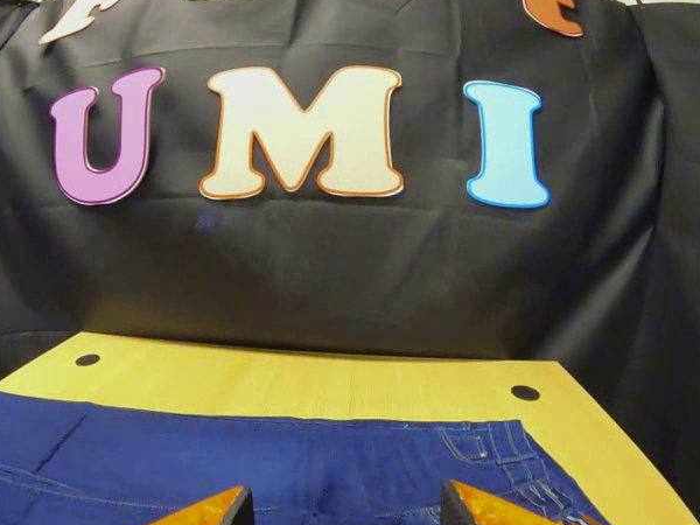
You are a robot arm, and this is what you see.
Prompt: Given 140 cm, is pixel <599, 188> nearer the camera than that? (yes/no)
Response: Yes

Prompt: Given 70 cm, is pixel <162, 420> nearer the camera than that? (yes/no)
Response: Yes

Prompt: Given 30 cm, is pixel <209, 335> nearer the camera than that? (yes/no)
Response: No

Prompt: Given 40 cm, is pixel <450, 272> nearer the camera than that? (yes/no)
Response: No

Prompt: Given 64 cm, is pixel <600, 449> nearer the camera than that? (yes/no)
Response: Yes

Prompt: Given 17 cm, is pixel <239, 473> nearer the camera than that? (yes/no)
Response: No

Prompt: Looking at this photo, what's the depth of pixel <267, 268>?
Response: 65.8 cm

